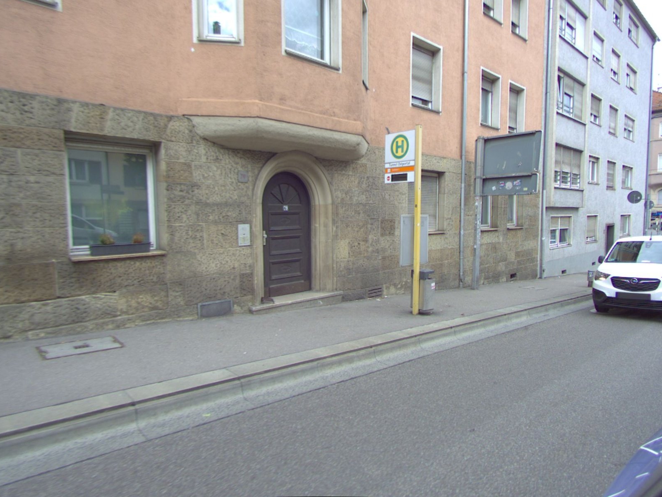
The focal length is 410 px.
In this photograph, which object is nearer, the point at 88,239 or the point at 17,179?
the point at 17,179

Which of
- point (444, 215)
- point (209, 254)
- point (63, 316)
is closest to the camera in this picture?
point (63, 316)

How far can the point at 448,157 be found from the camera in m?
10.8

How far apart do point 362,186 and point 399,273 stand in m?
2.31

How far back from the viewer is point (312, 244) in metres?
8.14

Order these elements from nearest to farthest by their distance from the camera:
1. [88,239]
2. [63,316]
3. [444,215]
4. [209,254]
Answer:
[63,316] → [88,239] → [209,254] → [444,215]

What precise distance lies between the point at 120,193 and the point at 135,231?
1.82ft

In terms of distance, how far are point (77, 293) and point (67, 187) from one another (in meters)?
1.34

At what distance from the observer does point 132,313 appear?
5.65 meters

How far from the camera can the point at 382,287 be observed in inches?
362

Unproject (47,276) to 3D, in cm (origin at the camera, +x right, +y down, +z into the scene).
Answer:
(-345, 32, 493)

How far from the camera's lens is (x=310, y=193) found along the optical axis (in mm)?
8044

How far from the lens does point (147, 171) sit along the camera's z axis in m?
6.02

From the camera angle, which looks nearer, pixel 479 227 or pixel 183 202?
pixel 183 202

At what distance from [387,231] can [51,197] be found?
250 inches

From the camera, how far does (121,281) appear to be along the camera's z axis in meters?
5.51

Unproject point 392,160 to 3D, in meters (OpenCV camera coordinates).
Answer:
(1.16, -1.62, 7.83)

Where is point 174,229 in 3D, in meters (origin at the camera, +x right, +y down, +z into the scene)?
(-2.29, -0.27, 5.98)

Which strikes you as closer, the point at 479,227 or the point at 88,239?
the point at 88,239

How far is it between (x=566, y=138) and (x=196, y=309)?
1571 cm

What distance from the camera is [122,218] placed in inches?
231

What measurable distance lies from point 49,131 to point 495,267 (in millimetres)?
11843

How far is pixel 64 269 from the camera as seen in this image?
16.6 ft
